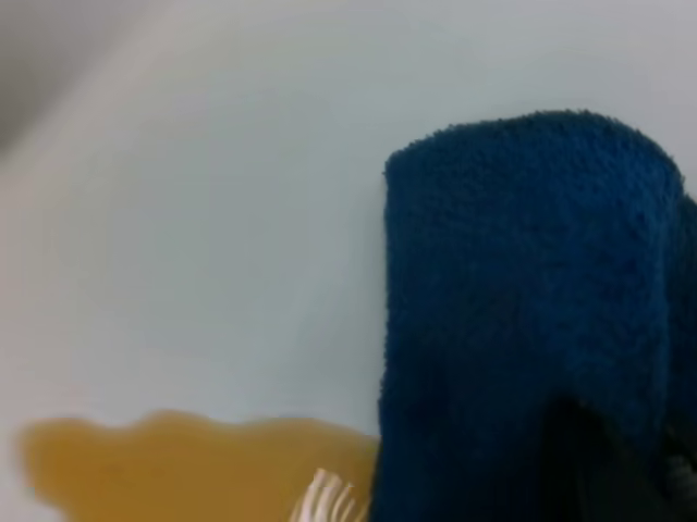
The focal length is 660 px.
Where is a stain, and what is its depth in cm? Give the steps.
Location: (175, 467)
Opposite edges: (25, 467), (373, 467)
Span in pixels = 373 - 25 = 348 px
Physical span ≈ 7.0 cm
Distance from the camera = focal length · physical span / span in pixels = 660 · 7.0 / 348 = 13.3 cm
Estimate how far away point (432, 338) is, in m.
0.127
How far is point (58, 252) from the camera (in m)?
0.146
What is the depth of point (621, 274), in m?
0.119
